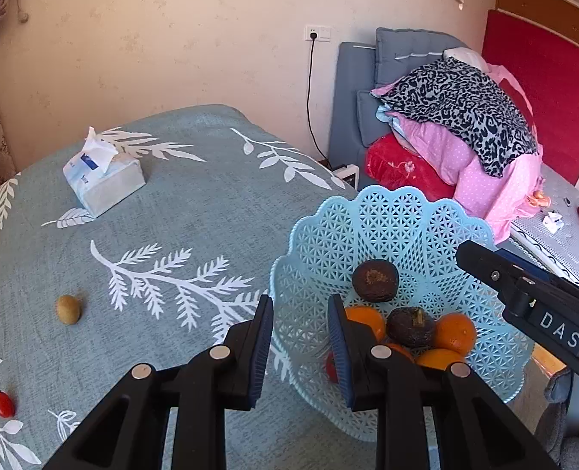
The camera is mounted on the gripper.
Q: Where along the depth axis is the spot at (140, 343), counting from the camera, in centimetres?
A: The depth is 17.8 centimetres.
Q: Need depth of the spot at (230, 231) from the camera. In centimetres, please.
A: 27.3 centimetres.
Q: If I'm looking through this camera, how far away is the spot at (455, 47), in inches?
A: Looks like 53.6 inches.
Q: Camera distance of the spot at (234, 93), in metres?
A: Roughly 1.085 metres.
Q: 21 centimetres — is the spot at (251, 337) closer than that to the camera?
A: Yes
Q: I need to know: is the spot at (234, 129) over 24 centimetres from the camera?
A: Yes
